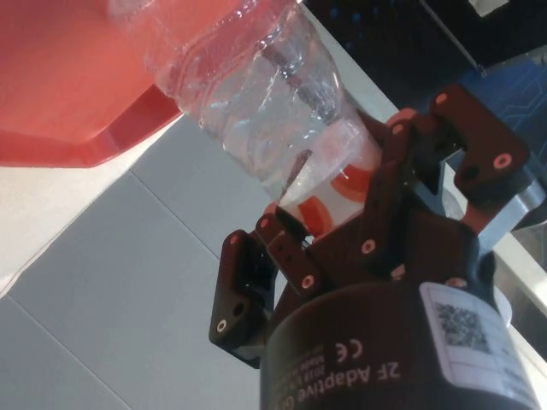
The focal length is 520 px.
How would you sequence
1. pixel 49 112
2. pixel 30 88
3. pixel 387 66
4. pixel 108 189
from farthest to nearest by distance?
1. pixel 387 66
2. pixel 108 189
3. pixel 49 112
4. pixel 30 88

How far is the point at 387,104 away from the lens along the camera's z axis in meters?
1.723

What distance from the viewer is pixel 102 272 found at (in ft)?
4.158

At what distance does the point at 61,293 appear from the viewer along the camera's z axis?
1.266 metres

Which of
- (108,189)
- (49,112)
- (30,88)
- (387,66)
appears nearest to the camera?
(30,88)

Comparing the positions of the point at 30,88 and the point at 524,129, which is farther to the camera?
the point at 524,129

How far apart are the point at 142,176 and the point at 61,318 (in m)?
0.401

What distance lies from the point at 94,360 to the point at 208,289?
0.330 m

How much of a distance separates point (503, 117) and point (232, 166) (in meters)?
1.713

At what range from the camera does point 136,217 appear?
125.4 cm

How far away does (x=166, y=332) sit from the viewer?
1.302 metres

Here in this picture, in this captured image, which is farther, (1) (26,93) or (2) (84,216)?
(2) (84,216)

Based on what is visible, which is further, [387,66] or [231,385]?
[387,66]

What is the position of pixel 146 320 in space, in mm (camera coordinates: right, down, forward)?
(-319, 264, 1293)

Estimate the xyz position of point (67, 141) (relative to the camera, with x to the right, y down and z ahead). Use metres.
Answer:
(-0.129, -0.045, 0.324)

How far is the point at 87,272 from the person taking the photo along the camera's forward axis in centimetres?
126.4

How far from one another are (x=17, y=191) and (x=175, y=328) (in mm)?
1011

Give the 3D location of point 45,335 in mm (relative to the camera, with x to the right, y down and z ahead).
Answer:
(-559, 295, 1276)

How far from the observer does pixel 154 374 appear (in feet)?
4.313

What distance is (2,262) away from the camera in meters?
0.498

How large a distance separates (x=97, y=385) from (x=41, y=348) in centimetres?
16.2

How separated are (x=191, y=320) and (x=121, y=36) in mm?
1120

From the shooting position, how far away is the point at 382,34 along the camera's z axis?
2358 millimetres
